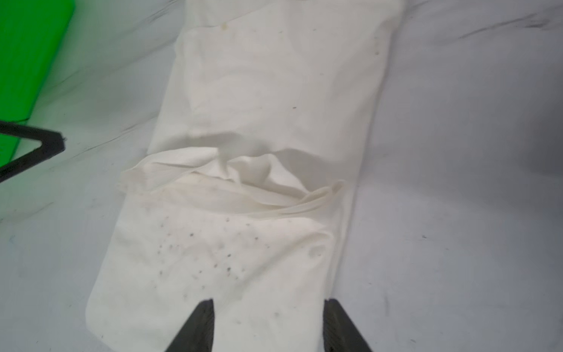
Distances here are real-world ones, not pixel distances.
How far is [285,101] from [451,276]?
205 mm

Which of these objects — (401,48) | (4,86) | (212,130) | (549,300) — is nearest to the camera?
(549,300)

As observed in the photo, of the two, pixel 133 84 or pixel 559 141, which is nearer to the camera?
pixel 559 141

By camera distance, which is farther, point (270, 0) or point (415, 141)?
point (270, 0)

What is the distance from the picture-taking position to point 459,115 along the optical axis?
0.225 metres

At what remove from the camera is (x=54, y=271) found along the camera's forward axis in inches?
12.12

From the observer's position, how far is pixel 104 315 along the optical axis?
278 millimetres

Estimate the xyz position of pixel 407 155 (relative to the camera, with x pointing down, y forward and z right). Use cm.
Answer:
(-1.7, 23.0, 11.0)

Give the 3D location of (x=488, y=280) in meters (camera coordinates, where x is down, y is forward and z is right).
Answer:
(0.072, 0.201, 0.154)

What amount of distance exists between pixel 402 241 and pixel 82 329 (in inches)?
13.84

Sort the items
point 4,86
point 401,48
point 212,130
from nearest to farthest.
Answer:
point 401,48 → point 212,130 → point 4,86

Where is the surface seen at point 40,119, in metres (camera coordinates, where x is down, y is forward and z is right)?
(-0.082, 0.367, -0.373)

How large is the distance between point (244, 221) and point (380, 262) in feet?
0.419

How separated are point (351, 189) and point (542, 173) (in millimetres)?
139

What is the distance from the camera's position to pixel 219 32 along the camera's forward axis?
0.308m

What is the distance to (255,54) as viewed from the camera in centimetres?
28.9

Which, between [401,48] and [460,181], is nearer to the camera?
[460,181]

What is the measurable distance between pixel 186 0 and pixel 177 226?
283 millimetres

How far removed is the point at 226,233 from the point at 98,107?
0.261m

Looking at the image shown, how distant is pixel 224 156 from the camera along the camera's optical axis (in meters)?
0.275

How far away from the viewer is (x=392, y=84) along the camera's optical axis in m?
0.244

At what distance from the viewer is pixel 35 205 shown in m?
0.337

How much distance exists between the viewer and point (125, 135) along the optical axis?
31.8 cm
